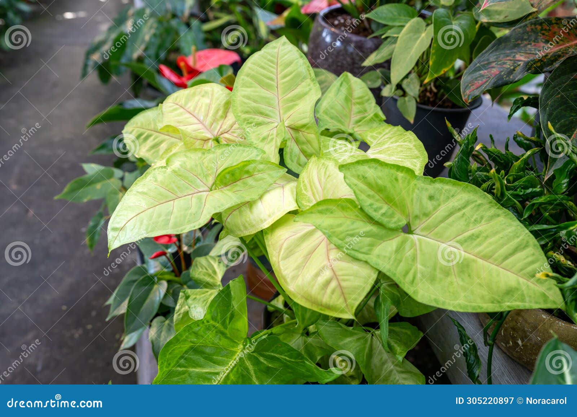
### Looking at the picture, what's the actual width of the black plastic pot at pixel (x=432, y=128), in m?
0.142 metres.

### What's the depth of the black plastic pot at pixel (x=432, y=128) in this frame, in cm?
93.0 centimetres.

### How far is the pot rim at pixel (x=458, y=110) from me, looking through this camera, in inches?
35.9 inches.

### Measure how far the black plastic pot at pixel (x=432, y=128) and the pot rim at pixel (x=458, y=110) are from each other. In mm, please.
46 millimetres.

